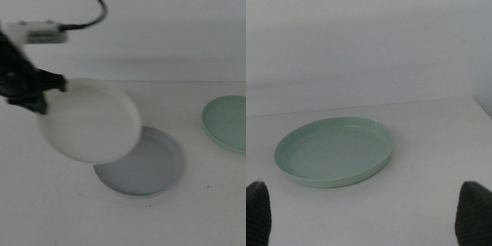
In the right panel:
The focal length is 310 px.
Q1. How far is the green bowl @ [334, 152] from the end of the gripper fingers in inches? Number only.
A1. 14.4

